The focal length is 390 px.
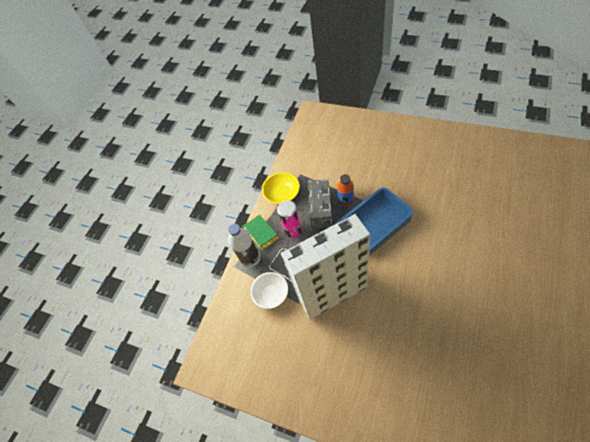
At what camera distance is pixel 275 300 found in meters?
1.084

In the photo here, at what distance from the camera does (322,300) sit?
977 mm

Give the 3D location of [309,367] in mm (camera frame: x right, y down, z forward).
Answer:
(36, 372, 986)

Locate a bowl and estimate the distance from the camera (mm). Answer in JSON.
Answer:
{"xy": [280, 188], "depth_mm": 1278}

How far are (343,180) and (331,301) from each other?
0.351 m

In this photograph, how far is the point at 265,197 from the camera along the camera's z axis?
1231mm

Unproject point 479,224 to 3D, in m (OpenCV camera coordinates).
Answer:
(0.531, 0.009, 1.119)

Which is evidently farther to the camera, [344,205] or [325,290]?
[344,205]

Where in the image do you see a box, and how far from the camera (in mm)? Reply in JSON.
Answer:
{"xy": [330, 265], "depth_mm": 833}

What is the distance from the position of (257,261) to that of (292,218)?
176mm

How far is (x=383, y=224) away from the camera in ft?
3.802

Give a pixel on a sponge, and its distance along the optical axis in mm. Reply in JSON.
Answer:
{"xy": [261, 231], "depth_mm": 1179}

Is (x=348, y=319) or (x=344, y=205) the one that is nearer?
(x=348, y=319)

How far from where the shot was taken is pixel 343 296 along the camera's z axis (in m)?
1.033

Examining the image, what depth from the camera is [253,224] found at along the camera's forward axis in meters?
1.196

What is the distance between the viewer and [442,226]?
113.3cm

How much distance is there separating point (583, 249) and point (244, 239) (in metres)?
0.905

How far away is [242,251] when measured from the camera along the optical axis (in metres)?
1.063

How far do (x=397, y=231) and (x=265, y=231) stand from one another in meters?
0.390

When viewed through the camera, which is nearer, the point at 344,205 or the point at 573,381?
the point at 573,381

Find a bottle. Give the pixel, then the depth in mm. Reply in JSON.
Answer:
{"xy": [346, 190], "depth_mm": 1145}
